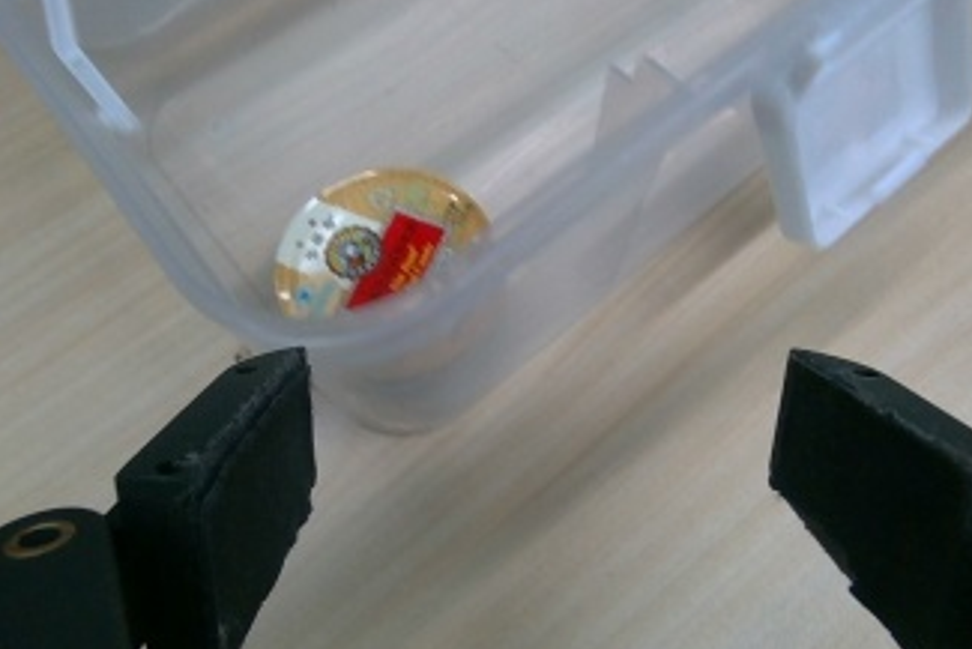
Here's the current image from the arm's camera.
[INFO] the round herbal candy tin at pixel <387, 222> estimated length: 7 cm
[INFO] foreground pick, the round herbal candy tin at pixel <387, 222> vs the box at pixel <596, 100>: the round herbal candy tin
